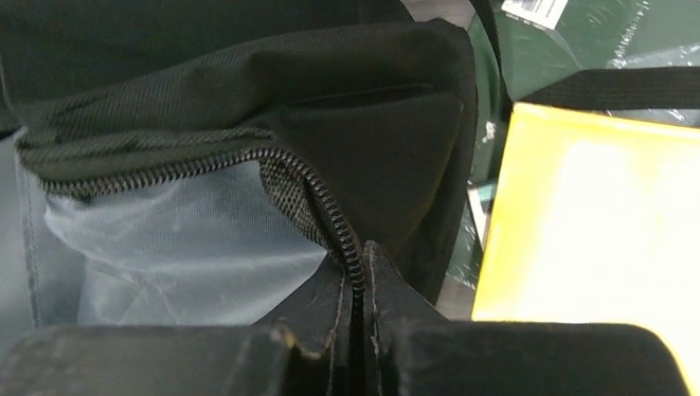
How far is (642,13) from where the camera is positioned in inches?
10.55

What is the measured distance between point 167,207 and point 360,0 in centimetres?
16.0

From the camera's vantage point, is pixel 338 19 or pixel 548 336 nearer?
pixel 548 336

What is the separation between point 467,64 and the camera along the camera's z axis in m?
0.23

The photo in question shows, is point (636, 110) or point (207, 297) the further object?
point (636, 110)

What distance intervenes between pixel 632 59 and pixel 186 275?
27.6 centimetres

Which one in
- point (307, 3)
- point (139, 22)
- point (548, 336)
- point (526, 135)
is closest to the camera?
point (548, 336)

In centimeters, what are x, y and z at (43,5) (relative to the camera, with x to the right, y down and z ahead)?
(-11.2, -7.1, 17.2)

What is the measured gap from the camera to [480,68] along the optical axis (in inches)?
11.57

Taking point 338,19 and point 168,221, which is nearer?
point 168,221

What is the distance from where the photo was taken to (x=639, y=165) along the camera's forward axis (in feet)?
0.83

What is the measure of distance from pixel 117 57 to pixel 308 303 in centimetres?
14.5

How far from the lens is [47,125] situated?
0.12 metres

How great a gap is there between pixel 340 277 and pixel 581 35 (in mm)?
253

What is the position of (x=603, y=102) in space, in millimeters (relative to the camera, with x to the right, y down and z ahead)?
(154, -58, 270)

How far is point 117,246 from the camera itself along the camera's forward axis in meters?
0.17

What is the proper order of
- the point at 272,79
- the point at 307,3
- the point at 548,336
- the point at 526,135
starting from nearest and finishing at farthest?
the point at 548,336 < the point at 272,79 < the point at 307,3 < the point at 526,135

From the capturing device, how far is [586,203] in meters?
0.26

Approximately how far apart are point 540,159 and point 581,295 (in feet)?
0.28

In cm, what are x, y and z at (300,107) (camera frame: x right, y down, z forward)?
(-1.8, -3.4, 17.3)

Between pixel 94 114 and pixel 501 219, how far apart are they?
0.721ft

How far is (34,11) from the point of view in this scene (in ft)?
0.56

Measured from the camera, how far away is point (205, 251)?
168mm
